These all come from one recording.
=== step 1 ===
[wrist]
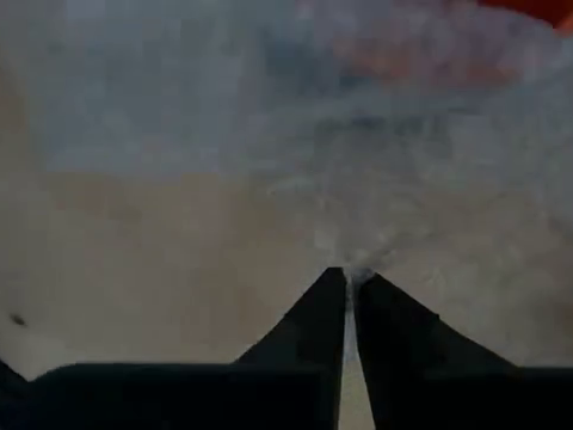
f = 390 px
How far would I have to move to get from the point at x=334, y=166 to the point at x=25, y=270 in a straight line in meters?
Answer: 0.173 m
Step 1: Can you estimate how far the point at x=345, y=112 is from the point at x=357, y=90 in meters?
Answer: 0.012 m
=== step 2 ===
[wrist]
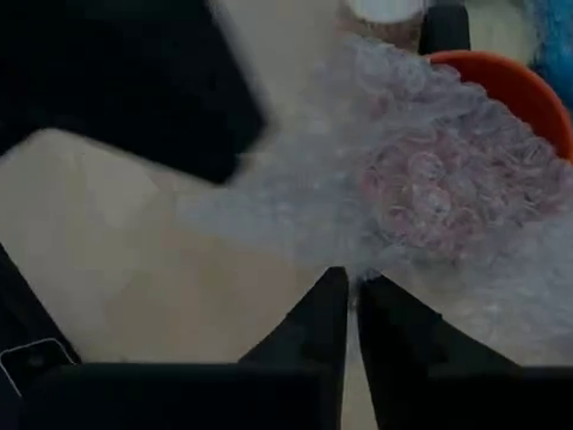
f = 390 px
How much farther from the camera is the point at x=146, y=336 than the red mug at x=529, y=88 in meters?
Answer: 0.126 m
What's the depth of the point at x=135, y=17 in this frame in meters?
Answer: 0.079 m
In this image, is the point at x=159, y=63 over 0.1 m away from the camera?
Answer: No
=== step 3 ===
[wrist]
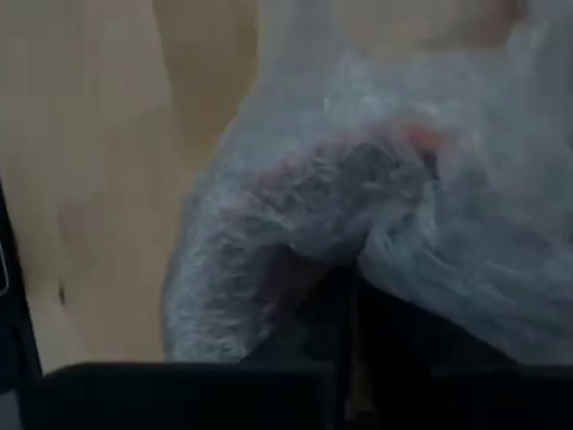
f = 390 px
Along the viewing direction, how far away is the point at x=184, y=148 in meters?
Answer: 0.216 m
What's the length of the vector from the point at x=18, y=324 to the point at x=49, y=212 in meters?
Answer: 0.069 m
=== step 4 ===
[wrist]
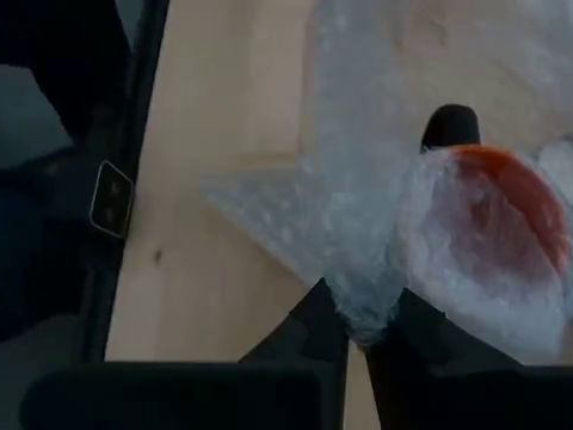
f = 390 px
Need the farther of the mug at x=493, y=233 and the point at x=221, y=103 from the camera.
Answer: The point at x=221, y=103
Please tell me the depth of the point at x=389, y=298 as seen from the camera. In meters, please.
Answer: 0.081 m
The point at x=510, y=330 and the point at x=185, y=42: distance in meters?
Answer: 0.324 m
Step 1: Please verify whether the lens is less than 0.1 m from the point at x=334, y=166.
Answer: No
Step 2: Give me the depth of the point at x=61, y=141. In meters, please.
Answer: 0.315 m
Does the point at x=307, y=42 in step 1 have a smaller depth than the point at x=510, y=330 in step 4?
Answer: No
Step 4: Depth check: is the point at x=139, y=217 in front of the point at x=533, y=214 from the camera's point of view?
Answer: No
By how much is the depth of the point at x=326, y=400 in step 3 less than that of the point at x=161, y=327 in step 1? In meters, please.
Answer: 0.179 m
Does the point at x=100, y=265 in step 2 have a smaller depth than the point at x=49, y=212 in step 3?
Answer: No
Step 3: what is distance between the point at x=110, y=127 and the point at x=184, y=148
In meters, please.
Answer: 0.047 m
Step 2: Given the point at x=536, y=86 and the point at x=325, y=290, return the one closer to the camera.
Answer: The point at x=325, y=290
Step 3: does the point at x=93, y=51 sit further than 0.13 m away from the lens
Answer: Yes
